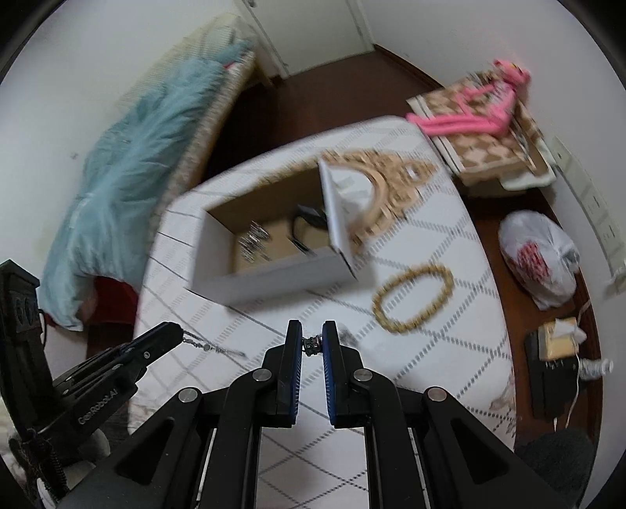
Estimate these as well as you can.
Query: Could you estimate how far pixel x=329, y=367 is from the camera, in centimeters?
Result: Approx. 8.3 centimeters.
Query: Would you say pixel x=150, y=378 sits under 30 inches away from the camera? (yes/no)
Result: Yes.
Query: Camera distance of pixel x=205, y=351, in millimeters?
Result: Approx. 289 millimeters.
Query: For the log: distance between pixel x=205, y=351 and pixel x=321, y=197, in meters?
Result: Approx. 0.256 meters.
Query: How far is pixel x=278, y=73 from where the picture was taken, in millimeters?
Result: Approx. 1729 millimeters.
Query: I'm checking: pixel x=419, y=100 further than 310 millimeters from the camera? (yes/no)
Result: Yes.
